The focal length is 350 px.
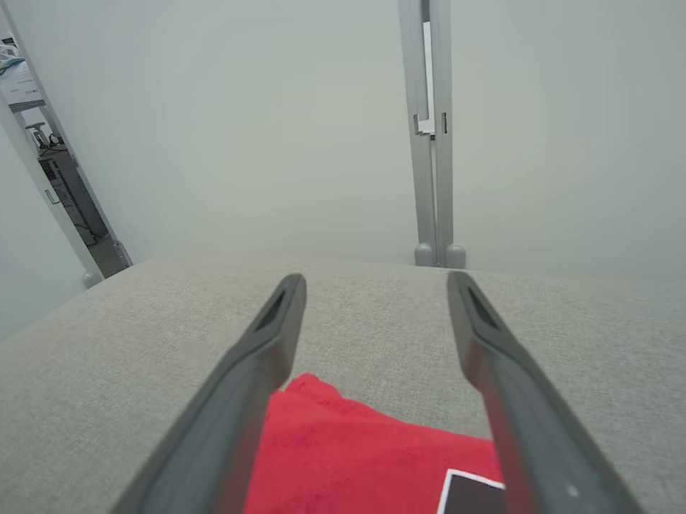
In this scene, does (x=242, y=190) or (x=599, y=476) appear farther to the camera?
(x=242, y=190)

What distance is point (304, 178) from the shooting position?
798 mm

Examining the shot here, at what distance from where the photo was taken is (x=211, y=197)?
93.5 cm

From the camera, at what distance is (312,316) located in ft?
1.211

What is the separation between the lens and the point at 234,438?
0.066m

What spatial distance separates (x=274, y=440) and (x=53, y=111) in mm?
1191

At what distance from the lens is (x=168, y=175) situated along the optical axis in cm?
95.6

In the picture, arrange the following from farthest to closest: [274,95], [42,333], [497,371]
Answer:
[274,95], [42,333], [497,371]

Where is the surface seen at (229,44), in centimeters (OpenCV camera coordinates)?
(-23.0, -43.1, 71.6)

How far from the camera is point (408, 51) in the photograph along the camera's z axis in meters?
0.596

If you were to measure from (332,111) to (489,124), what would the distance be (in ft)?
0.978

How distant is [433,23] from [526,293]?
1.541 ft

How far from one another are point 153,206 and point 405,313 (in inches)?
37.08

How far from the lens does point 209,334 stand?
0.373 meters

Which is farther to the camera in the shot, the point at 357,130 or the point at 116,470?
the point at 357,130

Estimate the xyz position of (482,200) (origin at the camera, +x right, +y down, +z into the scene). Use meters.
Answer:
(0.267, -0.108, 0.664)

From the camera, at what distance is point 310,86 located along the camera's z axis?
0.693m

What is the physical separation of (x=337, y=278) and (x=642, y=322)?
0.307 meters

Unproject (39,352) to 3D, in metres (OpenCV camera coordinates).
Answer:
(-0.354, 0.112, 0.418)

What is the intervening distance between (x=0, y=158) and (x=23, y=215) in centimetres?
12.9

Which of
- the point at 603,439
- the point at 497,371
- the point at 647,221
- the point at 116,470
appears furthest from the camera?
the point at 647,221

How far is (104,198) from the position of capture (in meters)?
1.103

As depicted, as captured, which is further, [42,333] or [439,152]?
[439,152]
